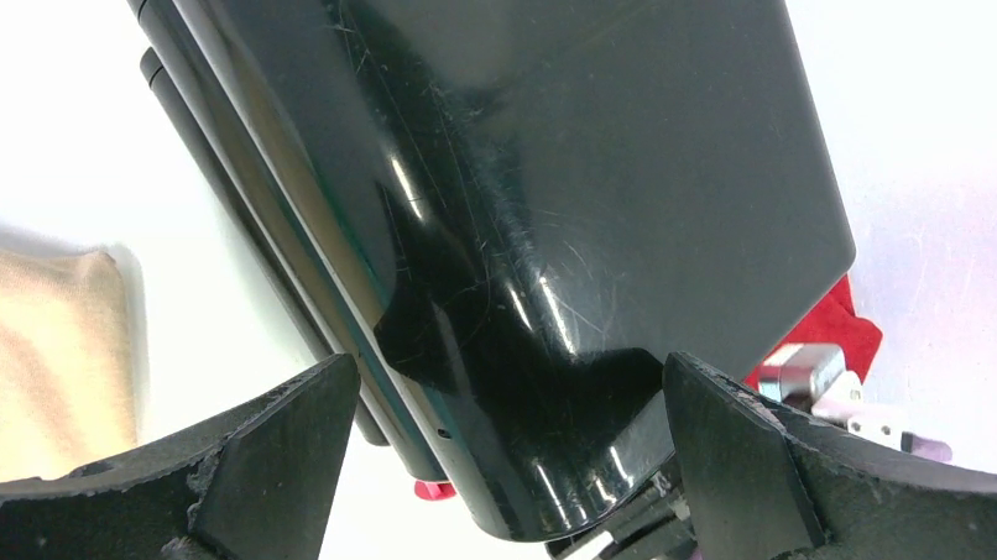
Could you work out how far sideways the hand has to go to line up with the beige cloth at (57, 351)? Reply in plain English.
It comes to 17.3 cm to the left.

